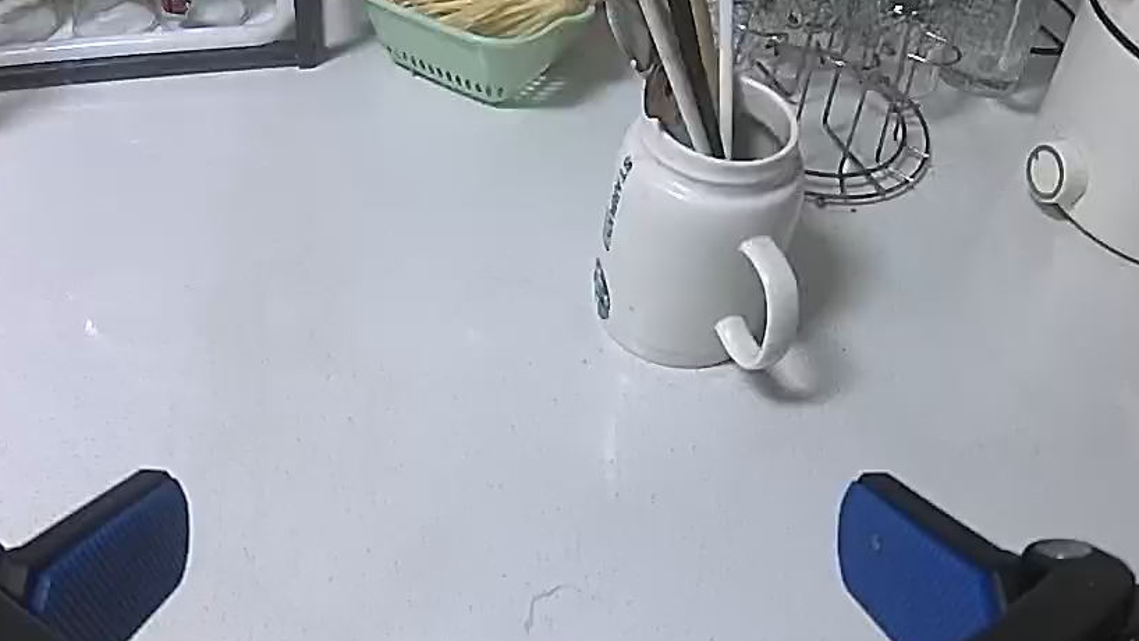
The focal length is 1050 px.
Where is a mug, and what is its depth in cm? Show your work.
Location: (692, 268)
Edge pixels: (604, 220), (796, 226)
Apparent size = √((796 − 604)² + (226 − 220)²) = 192 px
Actual size ≈ 8.9 cm
Distance from the camera = focal length × actual size ÷ apparent size = 1050 × 8.9 ÷ 192 = 48.7 cm
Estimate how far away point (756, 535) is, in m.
0.445
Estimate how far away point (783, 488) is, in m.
0.464
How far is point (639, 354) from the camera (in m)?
0.513
